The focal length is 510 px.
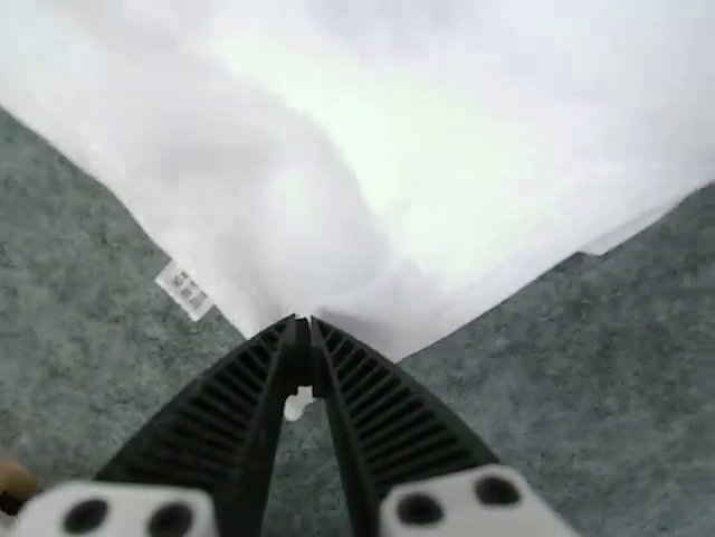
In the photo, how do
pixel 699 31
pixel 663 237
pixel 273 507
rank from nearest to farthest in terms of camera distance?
pixel 699 31 < pixel 663 237 < pixel 273 507

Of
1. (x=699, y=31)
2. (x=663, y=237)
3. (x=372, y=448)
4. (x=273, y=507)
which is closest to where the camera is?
(x=372, y=448)

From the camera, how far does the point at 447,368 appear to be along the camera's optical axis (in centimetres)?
18.0

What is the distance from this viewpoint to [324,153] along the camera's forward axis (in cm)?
14.6

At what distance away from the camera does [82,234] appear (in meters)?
0.163

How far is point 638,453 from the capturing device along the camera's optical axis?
0.195 metres

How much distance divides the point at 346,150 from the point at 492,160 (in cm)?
4.1

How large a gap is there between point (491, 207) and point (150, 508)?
0.116m

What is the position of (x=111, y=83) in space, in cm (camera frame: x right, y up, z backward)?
(-6.6, 4.9, -14.1)

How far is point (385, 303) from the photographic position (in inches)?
6.41

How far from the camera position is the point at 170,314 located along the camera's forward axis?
176 mm

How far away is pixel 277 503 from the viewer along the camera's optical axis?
0.723 feet

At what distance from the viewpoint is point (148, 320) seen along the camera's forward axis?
0.178 metres

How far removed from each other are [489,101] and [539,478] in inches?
5.92

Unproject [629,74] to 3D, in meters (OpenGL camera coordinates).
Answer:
(0.072, 0.049, -0.132)

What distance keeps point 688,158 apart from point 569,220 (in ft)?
0.115

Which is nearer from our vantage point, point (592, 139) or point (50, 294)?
point (592, 139)

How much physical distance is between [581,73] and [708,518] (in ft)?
0.650

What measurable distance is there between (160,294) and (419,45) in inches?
4.48

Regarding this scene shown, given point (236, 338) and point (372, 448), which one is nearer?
point (372, 448)

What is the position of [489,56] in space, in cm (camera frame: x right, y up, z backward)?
(3.6, 5.3, -13.2)

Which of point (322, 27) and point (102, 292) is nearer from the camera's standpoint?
point (322, 27)

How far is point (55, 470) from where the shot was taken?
218mm
